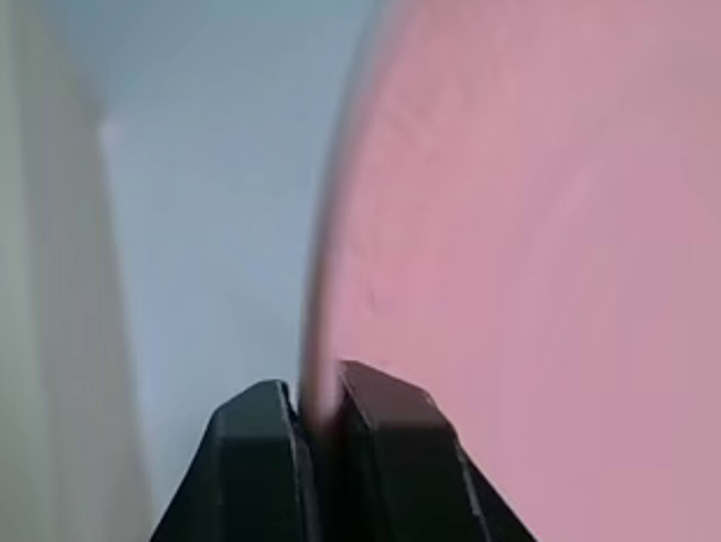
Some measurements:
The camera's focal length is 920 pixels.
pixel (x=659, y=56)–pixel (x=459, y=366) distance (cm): 5.9
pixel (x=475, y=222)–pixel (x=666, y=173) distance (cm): 3.8
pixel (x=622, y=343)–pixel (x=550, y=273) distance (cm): 1.6
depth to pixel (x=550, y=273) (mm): 132
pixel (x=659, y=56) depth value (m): 0.146
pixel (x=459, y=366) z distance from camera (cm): 12.0
